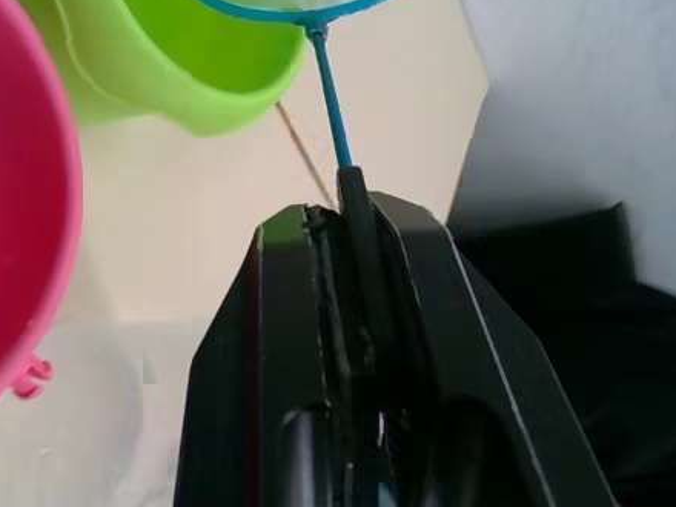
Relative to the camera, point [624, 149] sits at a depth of 87 cm.
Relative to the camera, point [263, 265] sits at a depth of 7 cm.
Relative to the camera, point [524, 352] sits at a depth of 6 cm.
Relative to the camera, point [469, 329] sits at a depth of 6 cm.
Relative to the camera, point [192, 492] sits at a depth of 6 cm.
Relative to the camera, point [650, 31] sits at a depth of 72 cm.
